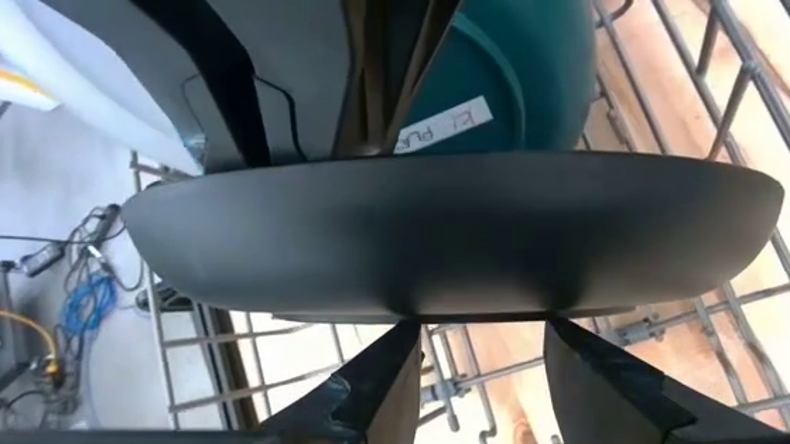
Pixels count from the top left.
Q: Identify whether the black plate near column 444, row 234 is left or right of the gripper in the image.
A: left
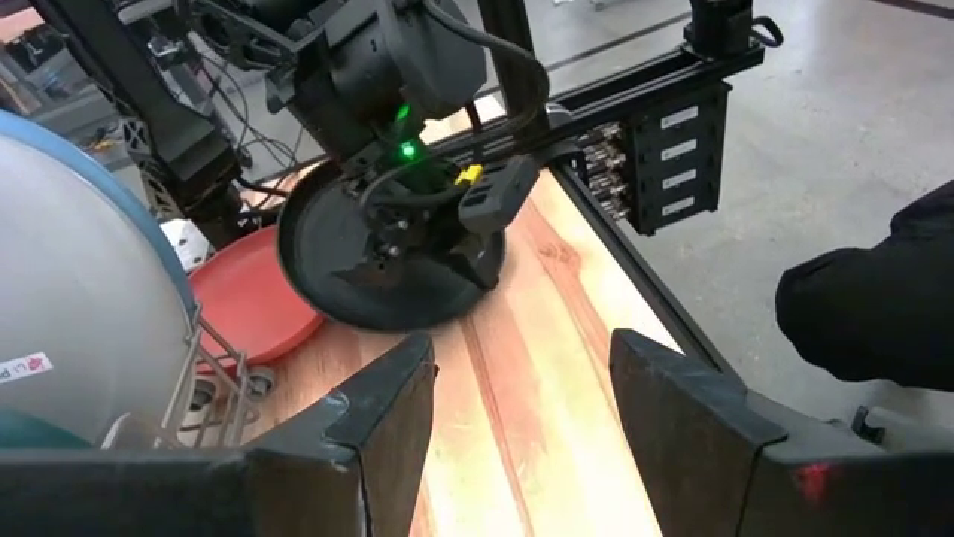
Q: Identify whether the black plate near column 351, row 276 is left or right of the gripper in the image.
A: left
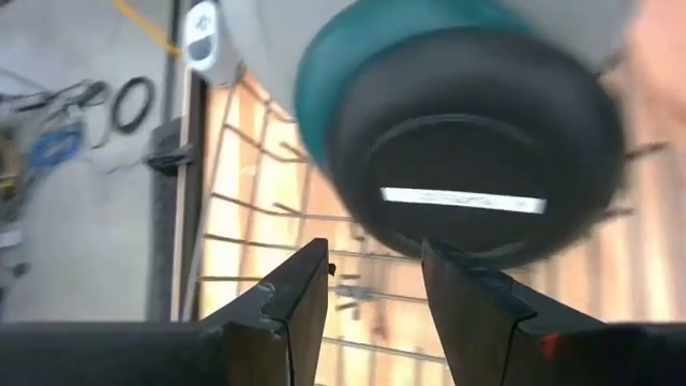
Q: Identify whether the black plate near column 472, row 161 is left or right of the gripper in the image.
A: right
